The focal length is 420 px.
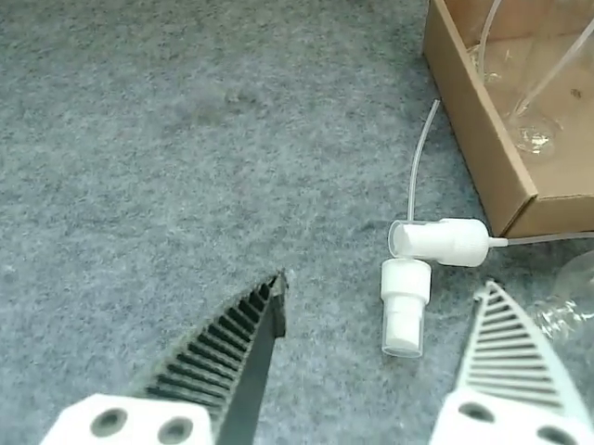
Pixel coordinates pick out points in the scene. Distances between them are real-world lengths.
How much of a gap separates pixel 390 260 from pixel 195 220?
0.11 meters

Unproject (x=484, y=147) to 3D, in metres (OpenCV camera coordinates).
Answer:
(0.095, -0.038, 0.213)

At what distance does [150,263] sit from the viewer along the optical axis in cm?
22.2

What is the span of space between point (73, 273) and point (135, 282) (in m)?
0.04

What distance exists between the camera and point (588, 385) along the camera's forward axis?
179 millimetres

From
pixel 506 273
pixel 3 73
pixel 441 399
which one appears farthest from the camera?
pixel 3 73

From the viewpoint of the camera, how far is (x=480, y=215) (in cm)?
22.2

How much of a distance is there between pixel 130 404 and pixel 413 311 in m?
0.14

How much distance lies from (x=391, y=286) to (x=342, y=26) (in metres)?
0.21

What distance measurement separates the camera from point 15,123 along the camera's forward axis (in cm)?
28.1

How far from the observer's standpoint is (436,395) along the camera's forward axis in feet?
0.59

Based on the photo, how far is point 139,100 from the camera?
28.2cm

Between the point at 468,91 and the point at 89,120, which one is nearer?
the point at 468,91

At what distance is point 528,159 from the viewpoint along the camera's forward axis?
0.24m

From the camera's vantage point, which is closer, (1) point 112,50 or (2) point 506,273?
(2) point 506,273

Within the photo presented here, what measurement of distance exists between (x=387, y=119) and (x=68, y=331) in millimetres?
212

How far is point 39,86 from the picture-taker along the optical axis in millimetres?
297

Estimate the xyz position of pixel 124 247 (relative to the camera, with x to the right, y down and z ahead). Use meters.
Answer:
(-0.093, 0.013, 0.228)

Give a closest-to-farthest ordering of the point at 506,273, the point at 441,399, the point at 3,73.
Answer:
1. the point at 441,399
2. the point at 506,273
3. the point at 3,73

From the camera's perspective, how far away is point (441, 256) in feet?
0.63

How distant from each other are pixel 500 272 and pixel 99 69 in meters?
0.29

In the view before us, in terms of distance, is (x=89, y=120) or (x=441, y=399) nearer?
(x=441, y=399)

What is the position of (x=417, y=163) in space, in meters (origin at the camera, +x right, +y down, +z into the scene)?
(0.070, -0.034, 0.241)
